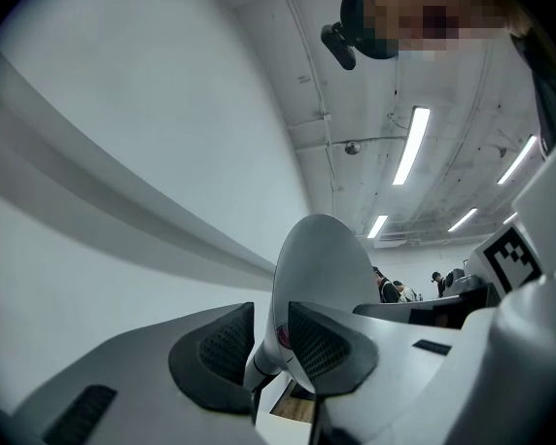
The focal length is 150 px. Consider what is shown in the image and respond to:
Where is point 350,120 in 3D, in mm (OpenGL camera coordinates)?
(886, 1242, -1510)

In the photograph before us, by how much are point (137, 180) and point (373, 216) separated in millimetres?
4232

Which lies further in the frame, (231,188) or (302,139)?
(302,139)

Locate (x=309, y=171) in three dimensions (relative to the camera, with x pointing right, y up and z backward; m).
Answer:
(0.486, 0.785, -2.183)

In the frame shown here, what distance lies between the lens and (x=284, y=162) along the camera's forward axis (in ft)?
4.05

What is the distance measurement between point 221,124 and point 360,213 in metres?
3.67

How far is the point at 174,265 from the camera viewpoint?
39.9 centimetres

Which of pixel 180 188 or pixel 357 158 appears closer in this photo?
pixel 180 188

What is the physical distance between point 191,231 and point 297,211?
4.017 feet

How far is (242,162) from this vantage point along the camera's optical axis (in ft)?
1.89

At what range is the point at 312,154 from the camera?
74.85 inches

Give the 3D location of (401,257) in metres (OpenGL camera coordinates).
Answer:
(4.080, -1.106, -3.951)

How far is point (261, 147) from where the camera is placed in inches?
31.21

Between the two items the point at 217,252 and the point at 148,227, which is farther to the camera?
the point at 217,252

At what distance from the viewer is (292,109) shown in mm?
1370

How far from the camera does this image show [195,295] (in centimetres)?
45.3

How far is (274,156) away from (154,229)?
0.88m

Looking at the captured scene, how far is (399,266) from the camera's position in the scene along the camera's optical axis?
3868 millimetres

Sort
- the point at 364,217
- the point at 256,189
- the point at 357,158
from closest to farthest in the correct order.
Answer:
the point at 256,189, the point at 357,158, the point at 364,217

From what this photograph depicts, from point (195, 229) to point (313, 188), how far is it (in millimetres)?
2346

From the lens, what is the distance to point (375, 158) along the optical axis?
2.01 metres

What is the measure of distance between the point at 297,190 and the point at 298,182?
7.87 inches

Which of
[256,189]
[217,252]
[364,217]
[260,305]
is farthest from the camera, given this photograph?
[364,217]
